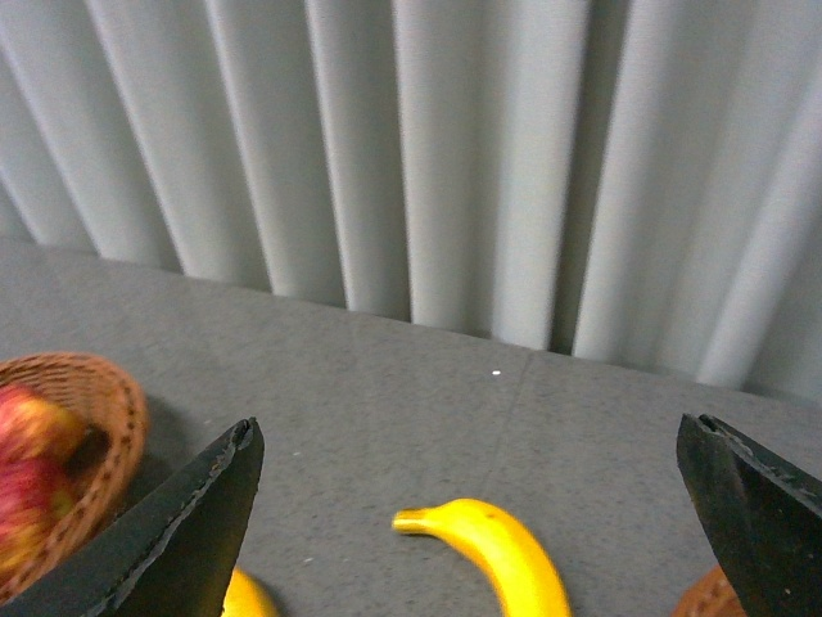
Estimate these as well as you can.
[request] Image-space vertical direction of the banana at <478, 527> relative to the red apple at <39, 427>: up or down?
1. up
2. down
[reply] 2.
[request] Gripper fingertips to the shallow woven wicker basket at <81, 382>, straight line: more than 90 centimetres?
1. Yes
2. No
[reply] 2.
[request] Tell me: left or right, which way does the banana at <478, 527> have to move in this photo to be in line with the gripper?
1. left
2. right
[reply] 1.
